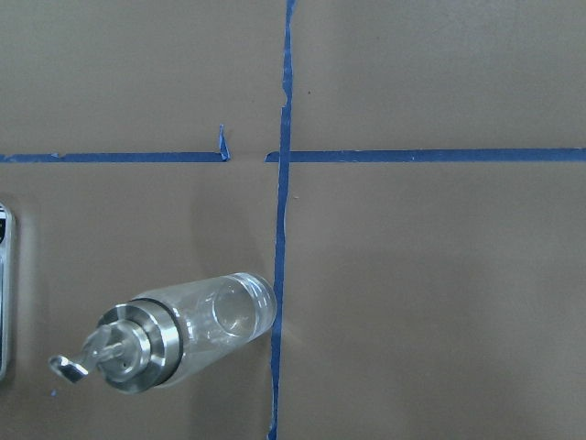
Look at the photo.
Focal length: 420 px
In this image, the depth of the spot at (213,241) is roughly 41.1 centimetres.
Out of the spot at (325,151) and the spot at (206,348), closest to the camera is the spot at (206,348).
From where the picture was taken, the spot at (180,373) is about 25.7 centimetres away.
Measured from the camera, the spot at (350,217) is 37.0 centimetres away.
